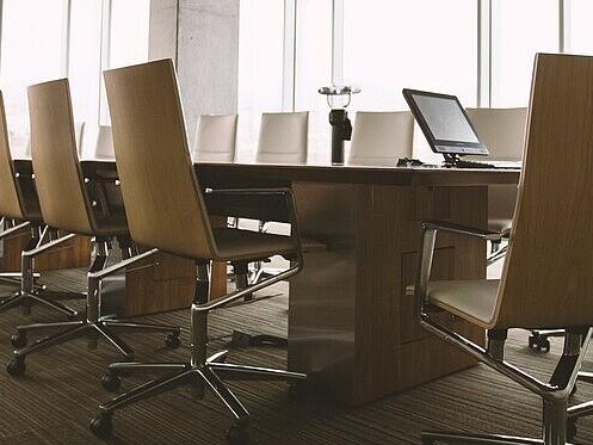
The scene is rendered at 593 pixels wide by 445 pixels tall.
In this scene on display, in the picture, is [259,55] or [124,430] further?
[259,55]

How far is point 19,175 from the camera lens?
11.6ft

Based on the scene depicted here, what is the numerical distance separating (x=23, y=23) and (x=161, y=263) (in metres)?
6.05

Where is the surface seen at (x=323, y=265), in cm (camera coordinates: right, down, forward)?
(10, 14, 253)

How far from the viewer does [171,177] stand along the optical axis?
2.11 metres

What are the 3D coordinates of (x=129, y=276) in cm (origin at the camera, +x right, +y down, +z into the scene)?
(-85, 26, 362)

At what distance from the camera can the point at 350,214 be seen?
240 centimetres

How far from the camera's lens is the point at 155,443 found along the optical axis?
2175 millimetres

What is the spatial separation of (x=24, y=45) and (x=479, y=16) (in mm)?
5553

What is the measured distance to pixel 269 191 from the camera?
7.03ft

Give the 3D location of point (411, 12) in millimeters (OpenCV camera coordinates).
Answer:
(1323, -2431, 7648)

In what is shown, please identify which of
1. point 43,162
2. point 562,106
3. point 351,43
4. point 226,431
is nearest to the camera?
point 562,106

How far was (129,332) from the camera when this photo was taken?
11.3ft

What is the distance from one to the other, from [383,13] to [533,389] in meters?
7.03

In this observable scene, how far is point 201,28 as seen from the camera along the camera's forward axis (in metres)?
8.95

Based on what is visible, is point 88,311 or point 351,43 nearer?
point 88,311

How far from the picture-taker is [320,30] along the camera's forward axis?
339 inches

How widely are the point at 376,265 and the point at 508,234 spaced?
979mm

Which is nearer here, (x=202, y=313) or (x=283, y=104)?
(x=202, y=313)

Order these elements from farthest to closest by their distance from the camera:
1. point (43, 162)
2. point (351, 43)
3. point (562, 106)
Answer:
point (351, 43), point (43, 162), point (562, 106)

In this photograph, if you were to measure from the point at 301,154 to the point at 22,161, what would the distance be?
5.94ft

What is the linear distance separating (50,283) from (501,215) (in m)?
2.74

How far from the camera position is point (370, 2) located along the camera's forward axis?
26.6ft
